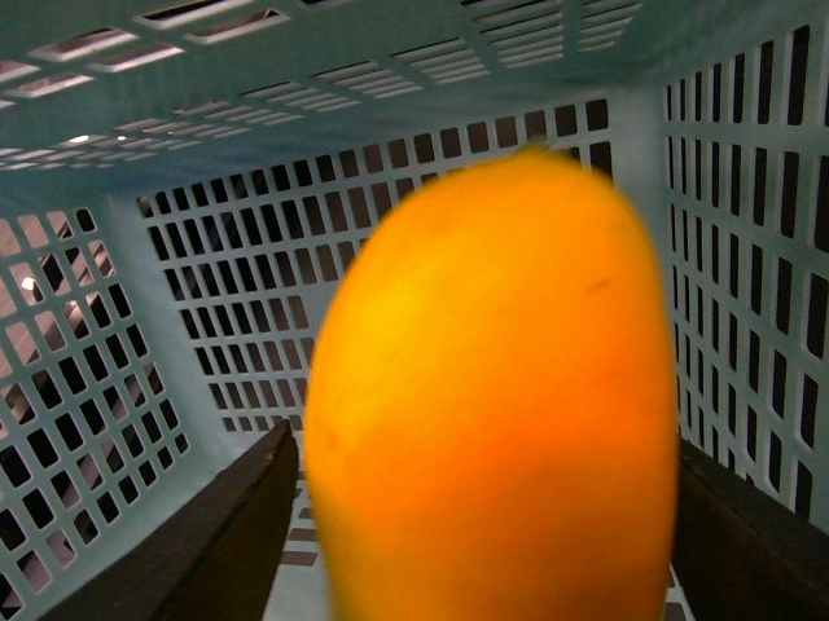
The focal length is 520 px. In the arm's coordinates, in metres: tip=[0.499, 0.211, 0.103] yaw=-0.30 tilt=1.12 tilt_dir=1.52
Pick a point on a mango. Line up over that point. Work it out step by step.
Mango: pixel (492, 390)
Where the gripper would land: (455, 432)
Gap right in the picture ≈ 0.016 m
Gap up in the picture ≈ -0.004 m
Picture right, in the arm's axes = (cos(yaw), sin(yaw)) = (cos(-0.30), sin(-0.30)) = (0.955, -0.296)
Picture up, in the arm's axes = (-sin(yaw), cos(yaw)) = (0.296, 0.955)
Move = gap right × picture right + gap up × picture up = 0.016 × (0.955, -0.296) + (-0.004) × (0.296, 0.955) = (0.014, -0.009) m
New position = tip + move = (0.499, 0.211) + (0.014, -0.009) = (0.513, 0.202) m
Length of the move = √(0.014² + (-0.009)²) = 0.017 m
Lined up to begin with (within 0.02 m)? 0.017 < 0.02, so yes
